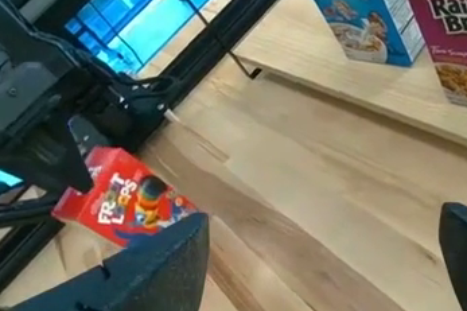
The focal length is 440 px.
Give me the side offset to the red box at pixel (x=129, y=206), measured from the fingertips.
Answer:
14.9 centimeters left
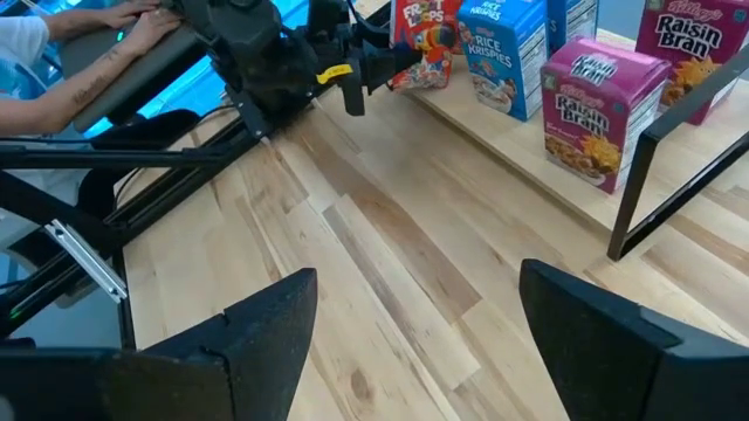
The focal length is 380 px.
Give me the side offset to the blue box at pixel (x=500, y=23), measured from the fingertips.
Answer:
9.2 centimeters right
